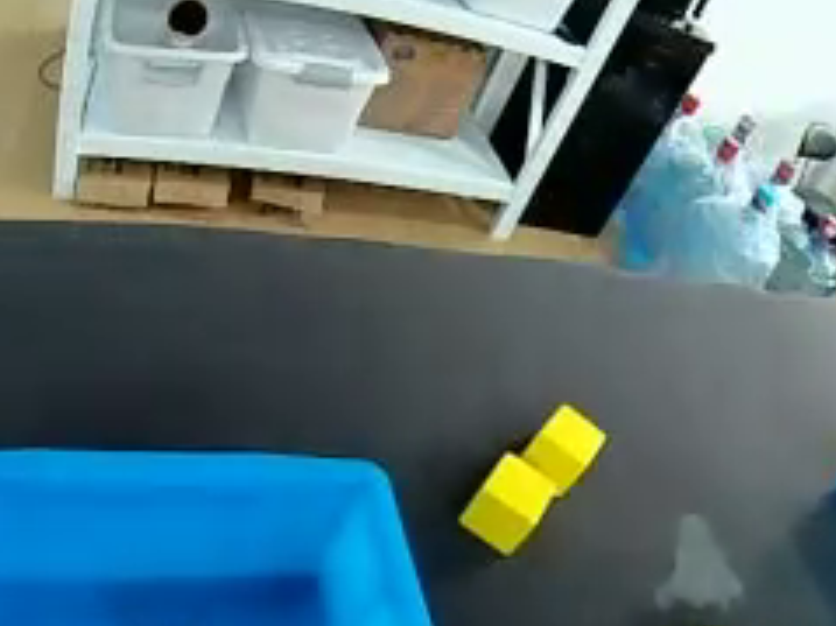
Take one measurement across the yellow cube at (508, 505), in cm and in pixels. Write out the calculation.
Real size ≈ 4.1 cm
Opposite edges: (483, 541), (534, 470)
Size in pixels = sqrt((534 - 483)^2 + (541 - 470)^2) = 87 px
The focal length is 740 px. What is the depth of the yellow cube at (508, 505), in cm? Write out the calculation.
Depth = focal length * real size / size in pixels = 740 * 4.1 / 87 = 34.9 cm
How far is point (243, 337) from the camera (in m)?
0.372
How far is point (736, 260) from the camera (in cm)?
174.0
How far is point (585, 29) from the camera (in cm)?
157.1
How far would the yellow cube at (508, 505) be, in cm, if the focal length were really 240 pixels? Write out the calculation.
Depth = focal length * real size / size in pixels = 240 * 4.1 / 87 = 11.3 cm
